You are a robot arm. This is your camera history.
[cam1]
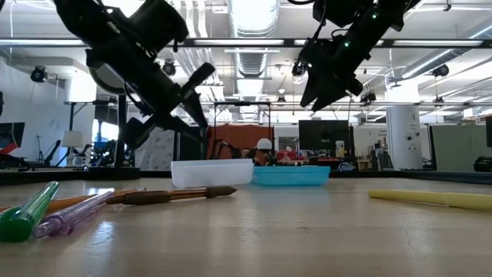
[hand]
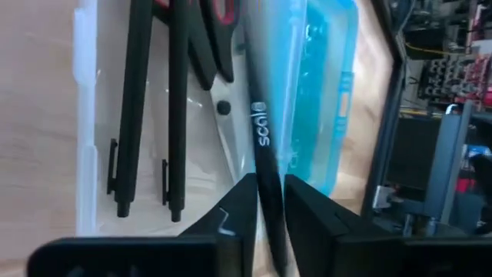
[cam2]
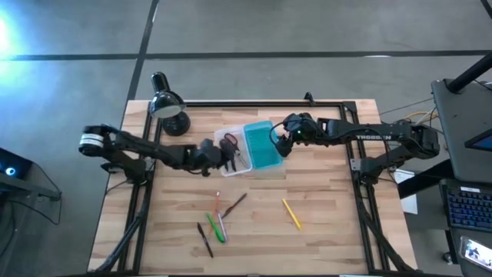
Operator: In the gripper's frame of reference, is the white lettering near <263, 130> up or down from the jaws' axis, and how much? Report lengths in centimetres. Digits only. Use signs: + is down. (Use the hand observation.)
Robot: -2.5
